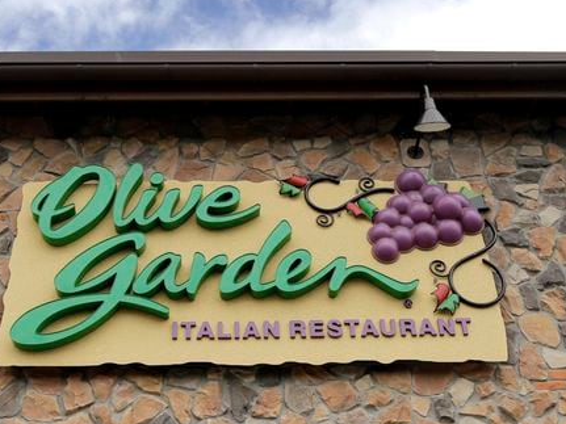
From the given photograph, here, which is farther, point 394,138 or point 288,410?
point 394,138

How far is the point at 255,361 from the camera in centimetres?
624

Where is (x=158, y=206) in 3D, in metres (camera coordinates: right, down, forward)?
(-1.01, -0.04, 6.97)

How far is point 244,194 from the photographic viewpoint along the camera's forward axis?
279 inches

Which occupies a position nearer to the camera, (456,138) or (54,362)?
(54,362)

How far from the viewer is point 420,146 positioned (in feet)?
24.6

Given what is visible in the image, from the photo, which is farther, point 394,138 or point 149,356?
point 394,138

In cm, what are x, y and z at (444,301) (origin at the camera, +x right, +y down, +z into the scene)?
(121, 67, 655)

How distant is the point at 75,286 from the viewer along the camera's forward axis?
6448mm

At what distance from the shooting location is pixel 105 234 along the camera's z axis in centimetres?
682

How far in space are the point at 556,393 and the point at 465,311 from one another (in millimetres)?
849

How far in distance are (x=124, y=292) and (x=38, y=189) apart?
1.25m

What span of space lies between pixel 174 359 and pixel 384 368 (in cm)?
153

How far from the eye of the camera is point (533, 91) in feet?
24.3

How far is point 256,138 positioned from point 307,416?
2.50 m

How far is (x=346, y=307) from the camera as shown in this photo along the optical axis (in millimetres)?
6524

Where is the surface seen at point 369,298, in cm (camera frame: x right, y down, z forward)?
(65, 66, 658)

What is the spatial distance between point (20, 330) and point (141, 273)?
3.18 feet

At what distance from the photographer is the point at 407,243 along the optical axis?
22.5 ft

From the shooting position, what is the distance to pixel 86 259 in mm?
6582

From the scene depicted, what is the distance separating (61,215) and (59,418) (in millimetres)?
1610
